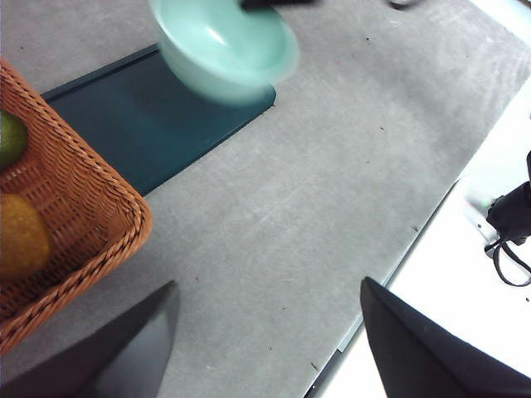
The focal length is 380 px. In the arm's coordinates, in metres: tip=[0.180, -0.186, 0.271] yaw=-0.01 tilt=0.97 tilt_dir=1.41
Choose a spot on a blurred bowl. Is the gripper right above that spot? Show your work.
Blurred bowl: at (225, 46)
Spot straight below the gripper: (209, 391)
Offset right in the picture ≈ -0.021 m (measured parallel to the ground, though from here the point appears right of the landing spot)
Offset up in the picture ≈ 0.341 m
Picture right, in the arm's axes = (cos(yaw), sin(yaw)) = (cos(-0.01), sin(-0.01)) = (1.000, -0.010)
Picture up, in the arm's axes = (-sin(yaw), cos(yaw)) = (0.010, 1.000)
Move = offset right * picture right + offset up * picture up = -0.021 * (1.000, -0.010) + 0.341 * (0.010, 1.000) = (-0.018, 0.341) m
New position = tip + move = (0.180, -0.186) + (-0.018, 0.341) = (0.162, 0.155) m
Length of the move = sqrt((-0.018)^2 + 0.341^2) = 0.341 m
Lined up (within 0.02 m)? 0.341 >= 0.02, so no
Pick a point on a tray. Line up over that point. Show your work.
Tray: at (142, 116)
Spot straight below the gripper: (209, 391)
Offset right in the picture ≈ -0.106 m
Offset up in the picture ≈ 0.284 m
Picture right, in the arm's axes = (cos(yaw), sin(yaw)) = (cos(-0.01), sin(-0.01)) = (1.000, -0.010)
Picture up, in the arm's axes = (-sin(yaw), cos(yaw)) = (0.010, 1.000)
Move = offset right * picture right + offset up * picture up = -0.106 * (1.000, -0.010) + 0.284 * (0.010, 1.000) = (-0.103, 0.285) m
New position = tip + move = (0.180, -0.186) + (-0.103, 0.285) = (0.077, 0.099) m
Length of the move = sqrt((-0.103)^2 + 0.285^2) = 0.303 m
Lined up before moving (within 0.02 m)? 0.303 >= 0.02, so no
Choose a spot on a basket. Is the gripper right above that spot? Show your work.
Basket: at (75, 225)
Spot straight below the gripper: (209, 391)
Offset right in the picture ≈ -0.139 m
Offset up in the picture ≈ 0.135 m
Picture right, in the arm's axes = (cos(yaw), sin(yaw)) = (cos(-0.01), sin(-0.01)) = (1.000, -0.010)
Picture up, in the arm's axes = (-sin(yaw), cos(yaw)) = (0.010, 1.000)
Move = offset right * picture right + offset up * picture up = -0.139 * (1.000, -0.010) + 0.135 * (0.010, 1.000) = (-0.138, 0.136) m
New position = tip + move = (0.180, -0.186) + (-0.138, 0.136) = (0.042, -0.050) m
Length of the move = sqrt((-0.138)^2 + 0.136^2) = 0.194 m
Lined up (within 0.02 m)? 0.194 >= 0.02, so no
